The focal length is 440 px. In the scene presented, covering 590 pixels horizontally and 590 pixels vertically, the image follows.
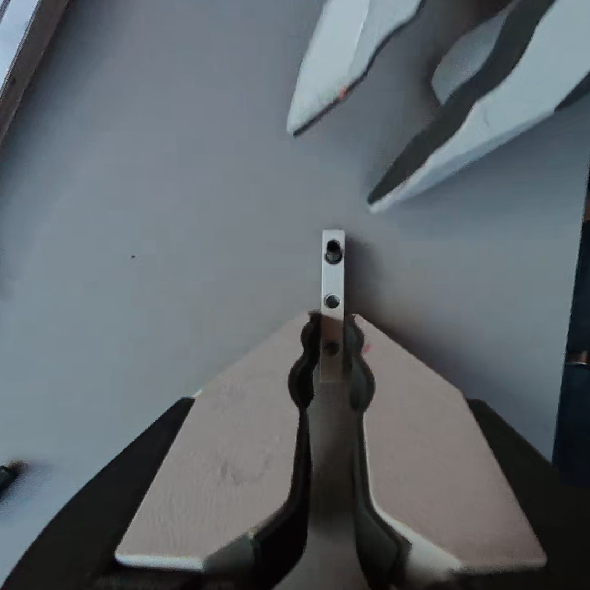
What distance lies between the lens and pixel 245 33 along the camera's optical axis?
0.178 m

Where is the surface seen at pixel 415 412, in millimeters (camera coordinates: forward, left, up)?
(87, -26, -25)

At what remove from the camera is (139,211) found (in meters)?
0.144

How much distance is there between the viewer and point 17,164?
13.6 centimetres

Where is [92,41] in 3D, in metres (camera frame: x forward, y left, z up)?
(0.155, 0.061, 0.075)

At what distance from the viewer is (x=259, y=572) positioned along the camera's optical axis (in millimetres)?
65

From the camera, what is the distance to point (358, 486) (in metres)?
0.071

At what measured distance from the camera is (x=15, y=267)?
127 millimetres

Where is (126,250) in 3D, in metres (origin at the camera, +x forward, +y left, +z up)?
(0.139, 0.049, 0.011)

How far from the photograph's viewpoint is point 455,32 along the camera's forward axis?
226mm

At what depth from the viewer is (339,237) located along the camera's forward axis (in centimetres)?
15.6

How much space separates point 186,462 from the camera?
78mm

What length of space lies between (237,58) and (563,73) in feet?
0.357
